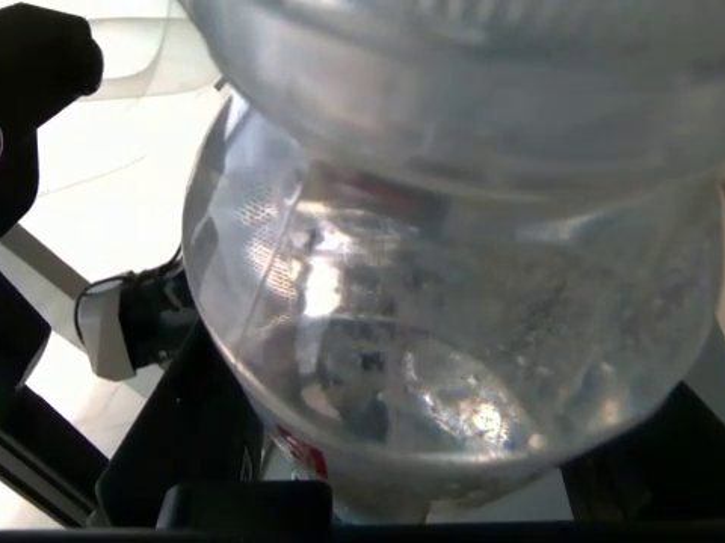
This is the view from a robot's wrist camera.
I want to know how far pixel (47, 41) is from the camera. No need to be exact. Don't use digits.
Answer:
one hundred forty-six millimetres
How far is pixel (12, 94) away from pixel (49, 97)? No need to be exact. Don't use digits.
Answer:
sixteen millimetres
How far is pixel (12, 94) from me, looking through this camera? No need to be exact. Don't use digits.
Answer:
one hundred thirty-four millimetres
